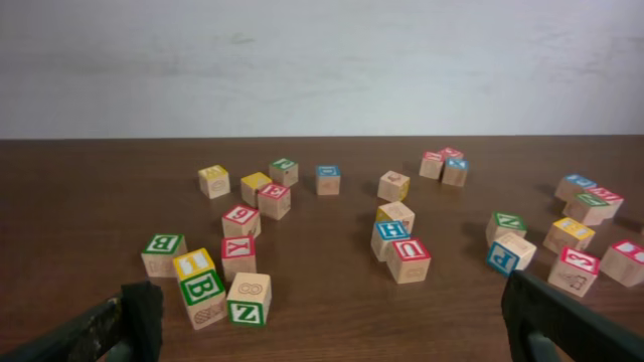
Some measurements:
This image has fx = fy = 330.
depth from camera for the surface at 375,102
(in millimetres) Estimated at 605 millimetres.
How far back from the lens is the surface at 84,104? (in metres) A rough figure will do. 0.55 metres.
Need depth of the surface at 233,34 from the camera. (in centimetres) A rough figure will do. That's 52 centimetres.
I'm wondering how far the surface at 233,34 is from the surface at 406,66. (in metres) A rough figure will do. It's about 0.30 metres.
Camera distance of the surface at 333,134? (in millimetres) The surface at 333,134 sits about 629 millimetres away.
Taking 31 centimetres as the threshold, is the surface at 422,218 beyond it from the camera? Yep.
